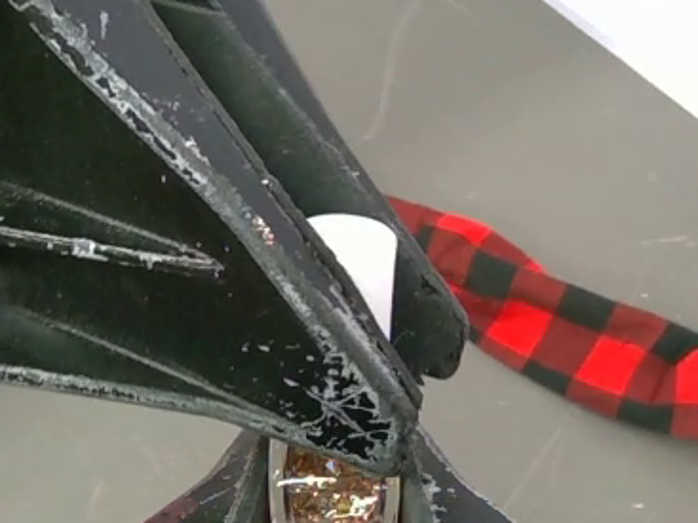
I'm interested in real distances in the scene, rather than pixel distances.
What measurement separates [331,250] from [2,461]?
0.512m

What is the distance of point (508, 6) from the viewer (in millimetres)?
821

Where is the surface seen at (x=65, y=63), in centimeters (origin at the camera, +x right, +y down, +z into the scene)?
(-3.4, -2.4, 9.2)

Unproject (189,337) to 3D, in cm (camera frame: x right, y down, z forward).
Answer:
(-2.2, 1.1, 10.3)

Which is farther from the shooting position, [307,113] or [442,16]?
[442,16]

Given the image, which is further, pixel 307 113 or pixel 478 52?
pixel 478 52

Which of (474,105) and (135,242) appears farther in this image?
(474,105)

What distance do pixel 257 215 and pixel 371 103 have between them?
2.163 feet

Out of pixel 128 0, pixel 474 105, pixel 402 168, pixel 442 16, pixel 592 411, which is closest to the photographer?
pixel 128 0

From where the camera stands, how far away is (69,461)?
0.526m

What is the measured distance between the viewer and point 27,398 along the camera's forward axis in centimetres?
55.5

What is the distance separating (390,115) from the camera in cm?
72.6

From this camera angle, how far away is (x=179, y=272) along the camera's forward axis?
3.90 inches

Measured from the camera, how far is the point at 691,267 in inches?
24.43

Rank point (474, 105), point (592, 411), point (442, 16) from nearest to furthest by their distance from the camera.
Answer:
point (592, 411) → point (474, 105) → point (442, 16)

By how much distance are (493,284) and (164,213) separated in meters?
0.486

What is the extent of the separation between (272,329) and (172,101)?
31mm

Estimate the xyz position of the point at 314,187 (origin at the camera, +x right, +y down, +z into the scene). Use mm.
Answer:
(-5, -11, 110)

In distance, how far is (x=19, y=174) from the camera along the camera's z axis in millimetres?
104

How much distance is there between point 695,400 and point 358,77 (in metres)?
0.441

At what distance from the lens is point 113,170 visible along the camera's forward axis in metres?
0.097

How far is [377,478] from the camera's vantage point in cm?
10.8
